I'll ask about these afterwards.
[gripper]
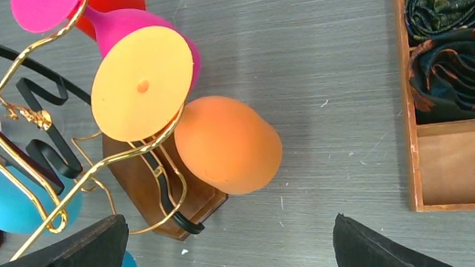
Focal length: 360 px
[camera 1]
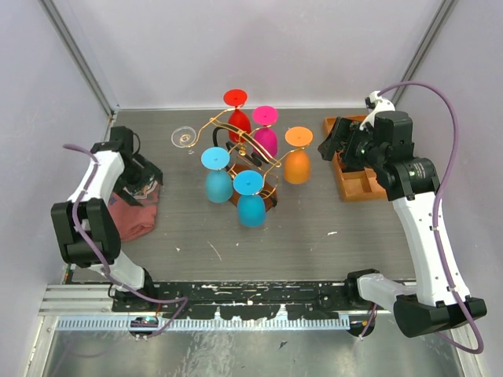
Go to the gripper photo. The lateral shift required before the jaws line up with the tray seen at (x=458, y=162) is 25.1 cm right.
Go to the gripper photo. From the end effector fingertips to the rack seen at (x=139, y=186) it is 39.1 cm.
